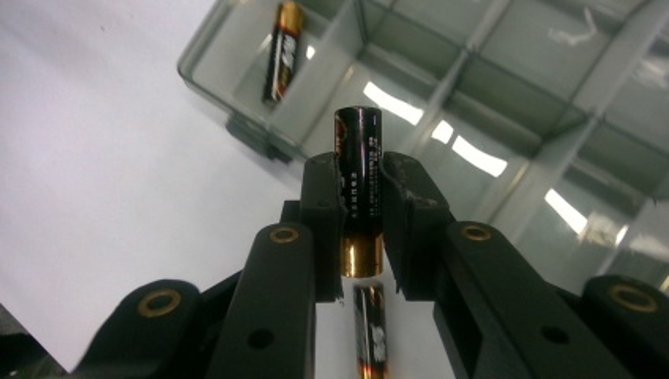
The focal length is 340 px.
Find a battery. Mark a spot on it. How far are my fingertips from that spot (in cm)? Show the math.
Where the fingertips would meet: pixel (360, 215), depth ~ 11.2 cm
Battery: pixel (289, 19), depth ~ 16.5 cm
Forward = object depth - fingertip depth = 16.5 - 11.2 = 5.3 cm
Right of the fingertips ~ -3.0 cm
Down from the fingertips ~ -9.1 cm
Straight-line distance = sqrt(forward**2 + right**2 + down**2) = sqrt(5.3**2 + (-3.0)**2 + (-9.1)**2) = 10.9 cm
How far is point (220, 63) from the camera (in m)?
0.155
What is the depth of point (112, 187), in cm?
19.2
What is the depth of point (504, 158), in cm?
15.3
